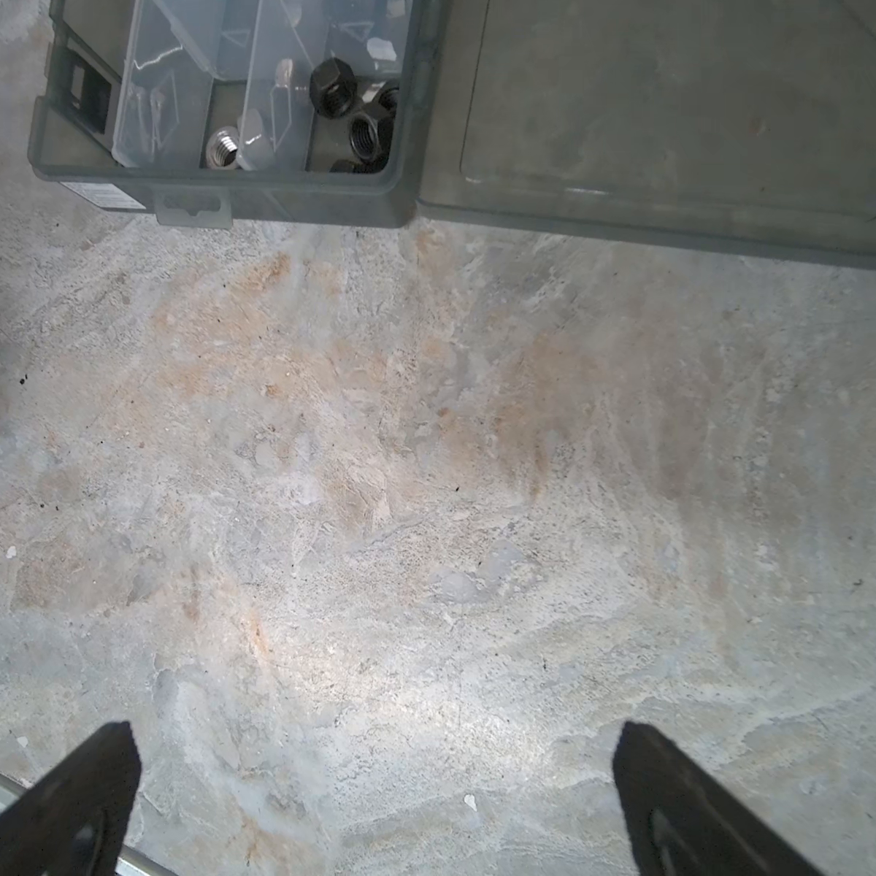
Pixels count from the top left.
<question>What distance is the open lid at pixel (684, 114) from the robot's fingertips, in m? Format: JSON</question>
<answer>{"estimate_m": 0.264}</answer>
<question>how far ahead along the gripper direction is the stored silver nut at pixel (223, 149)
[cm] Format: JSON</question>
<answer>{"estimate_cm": 25.0}</answer>
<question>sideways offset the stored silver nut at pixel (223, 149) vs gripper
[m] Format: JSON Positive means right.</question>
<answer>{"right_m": -0.078}</answer>
